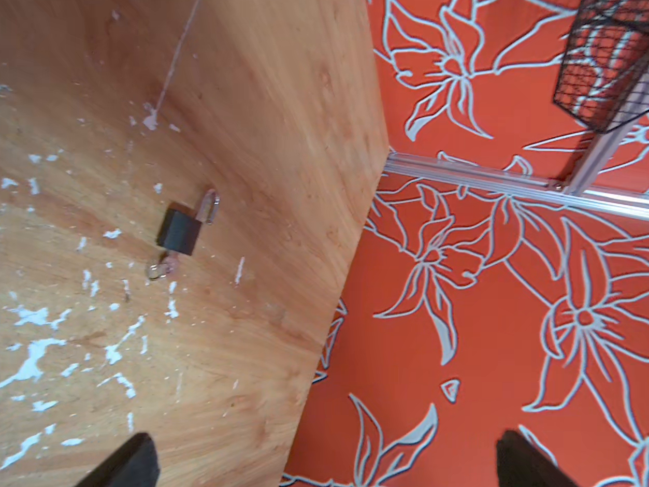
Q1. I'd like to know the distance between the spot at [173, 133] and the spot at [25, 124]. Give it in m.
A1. 0.094 metres

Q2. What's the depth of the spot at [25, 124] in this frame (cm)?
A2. 17.8 centimetres

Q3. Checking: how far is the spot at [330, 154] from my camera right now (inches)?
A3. 20.6 inches

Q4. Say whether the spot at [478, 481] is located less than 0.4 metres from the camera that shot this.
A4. no

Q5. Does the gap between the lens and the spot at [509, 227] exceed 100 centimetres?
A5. no

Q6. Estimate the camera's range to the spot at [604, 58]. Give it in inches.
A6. 19.4 inches

